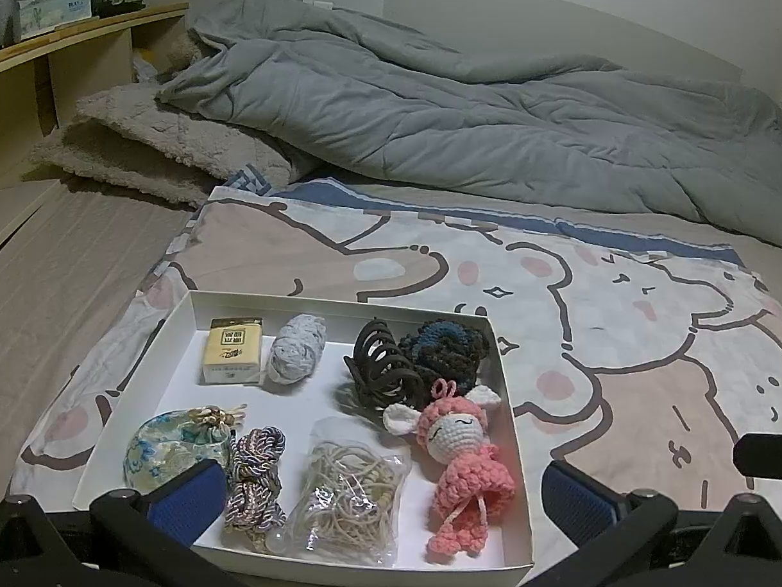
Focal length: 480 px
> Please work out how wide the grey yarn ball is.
I'd say 4.7 centimetres.
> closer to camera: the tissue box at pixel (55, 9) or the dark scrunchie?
Pretty sure it's the dark scrunchie.
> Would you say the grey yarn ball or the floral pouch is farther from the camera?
I think the grey yarn ball.
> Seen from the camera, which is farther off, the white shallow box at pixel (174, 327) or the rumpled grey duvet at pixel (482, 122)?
That would be the rumpled grey duvet.
